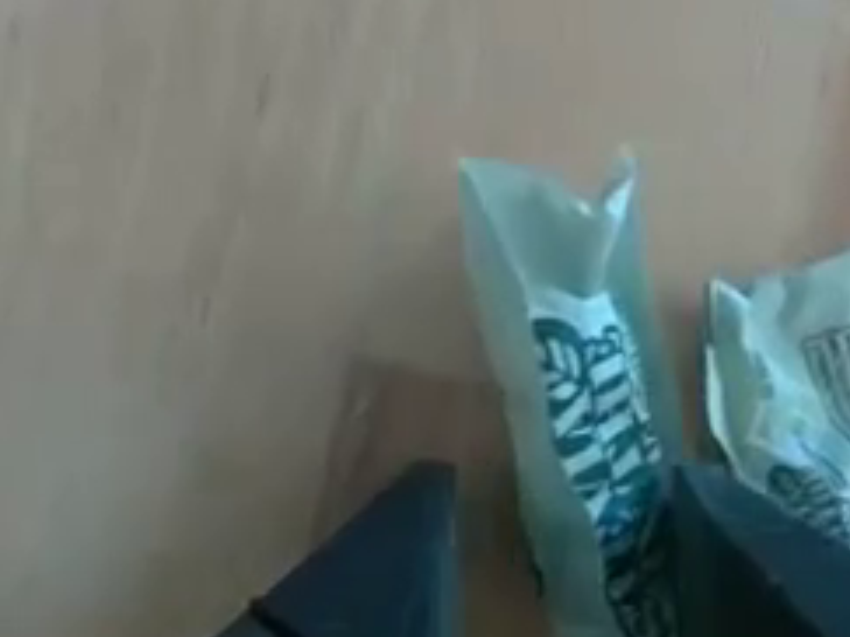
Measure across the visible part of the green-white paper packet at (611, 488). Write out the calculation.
Physical span ≈ 1.3 cm
Edge pixels: (522, 505), (666, 478)
Span in the image = sqrt((666 - 522)^2 + (505 - 478)^2) = 147 px
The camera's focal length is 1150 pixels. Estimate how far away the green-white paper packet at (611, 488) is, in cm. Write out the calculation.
Distance from the camera = focal length * physical span / span in the image = 1150 * 1.3 / 147 = 10.2 cm
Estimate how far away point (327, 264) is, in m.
0.11
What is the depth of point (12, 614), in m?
0.10
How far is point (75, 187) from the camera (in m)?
0.11
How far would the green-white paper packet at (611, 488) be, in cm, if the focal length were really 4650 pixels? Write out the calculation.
Distance from the camera = focal length * physical span / span in the image = 4650 * 1.3 / 147 = 41.1 cm
